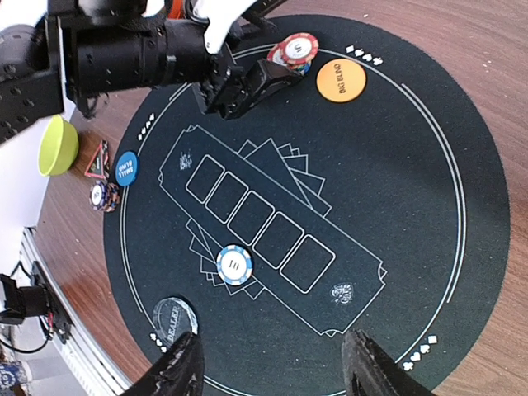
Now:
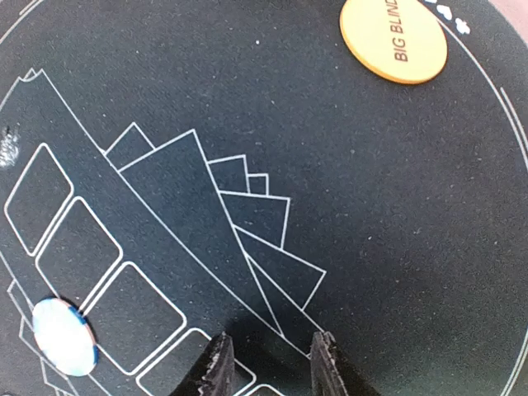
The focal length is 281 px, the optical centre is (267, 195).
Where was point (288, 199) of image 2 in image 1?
[306, 155]
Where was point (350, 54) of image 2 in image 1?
[322, 96]
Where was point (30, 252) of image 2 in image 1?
[202, 201]
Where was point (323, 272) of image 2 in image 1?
[323, 179]
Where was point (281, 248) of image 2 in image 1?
[306, 173]
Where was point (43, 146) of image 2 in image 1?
[206, 156]
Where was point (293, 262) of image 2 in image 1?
[311, 178]
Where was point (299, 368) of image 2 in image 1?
[321, 223]
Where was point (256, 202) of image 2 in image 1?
[295, 158]
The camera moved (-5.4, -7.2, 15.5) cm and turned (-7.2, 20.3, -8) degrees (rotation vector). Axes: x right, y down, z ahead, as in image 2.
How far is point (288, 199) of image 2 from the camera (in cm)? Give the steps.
Same point in image 1: (306, 155)
Lens distortion: small
Without the rotation = (306, 155) rotated by (7.2, -20.3, 8) degrees = (213, 116)
Parallax in y = 116 − 199 = -83 px
Pixels from centre = 116 − 195 = -79 px
Depth = (focal length × move down − pixels from centre × move ahead) ÷ parallax = (281 × (-7.2) − (-79) × 15.5) ÷ (-83) = (-2023.2 − (-1224.5)) ÷ (-83) = -798.7 ÷ (-83) = 9.6 cm
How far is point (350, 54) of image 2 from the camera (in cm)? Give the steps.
Same point in image 1: (322, 96)
Lens distortion: too large to triangulate
Estimated depth ≈ 9.8 cm
